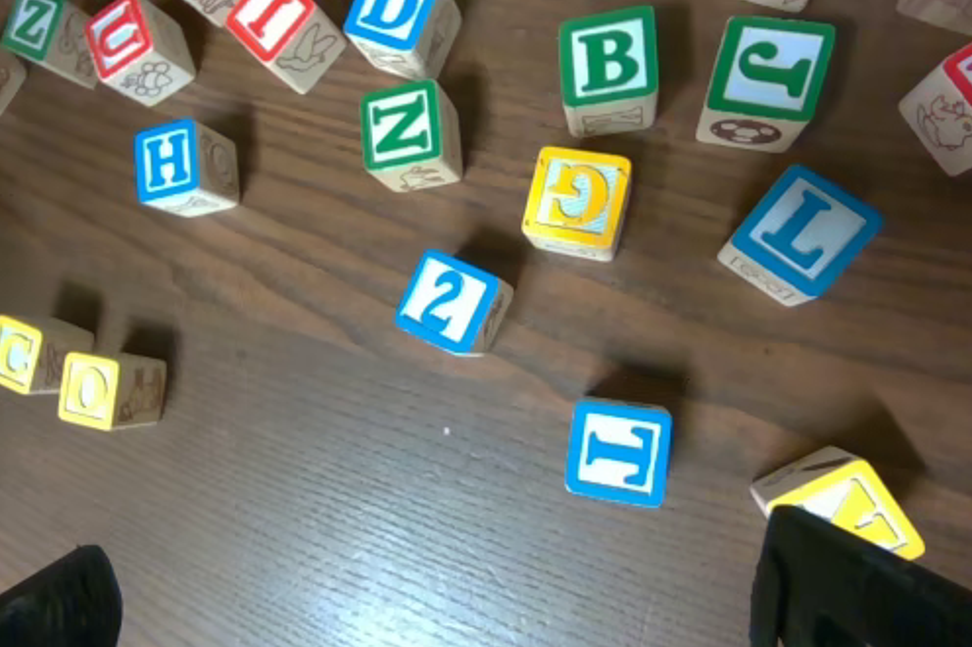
Please say if the green-lettered cube at (608, 44) is on the left or right of the tool.
right
Can you confirm the yellow cube at (583, 181) lies to the right of the end effector? True or false?
True
Is the yellow block at (12, 359) on the gripper's right or left side?
left
If the hand keeps moving straight where it points, how far until the fingertips are level with the yellow cube at (583, 181)? (Unit: centimetres) Just the number.
13.8
